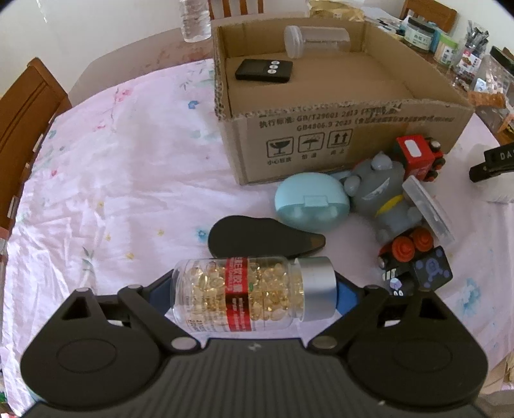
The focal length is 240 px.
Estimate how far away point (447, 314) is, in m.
0.06
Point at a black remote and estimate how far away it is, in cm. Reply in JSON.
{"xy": [263, 70], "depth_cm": 26.0}
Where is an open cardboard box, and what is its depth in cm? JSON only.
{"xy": [321, 128], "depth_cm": 15.8}
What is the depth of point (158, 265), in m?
0.18
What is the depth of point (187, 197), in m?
0.21
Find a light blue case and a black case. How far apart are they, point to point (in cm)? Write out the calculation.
Light blue case: pixel (311, 202), depth ≈ 17.2 cm
Black case: pixel (257, 236), depth ≈ 17.4 cm
Difference across the image ≈ 4.7 cm
Depth difference = 17.4 - 17.2 = 0.2 cm
Total distance = √(difference across the image² + depth difference²) = √(4.7² + 0.2²) = 4.7 cm
